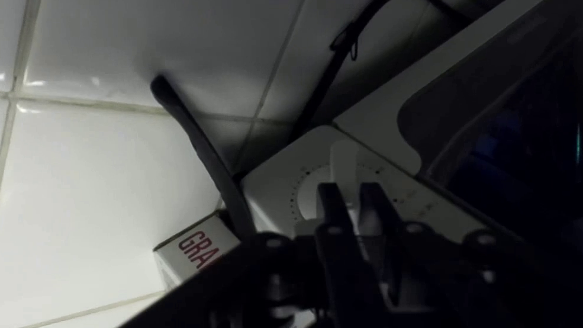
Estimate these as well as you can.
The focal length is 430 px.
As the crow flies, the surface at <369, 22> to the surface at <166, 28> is 0.124 m.
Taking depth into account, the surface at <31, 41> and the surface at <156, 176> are 0.082 m apart.
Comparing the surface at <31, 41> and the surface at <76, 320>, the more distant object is the surface at <76, 320>.
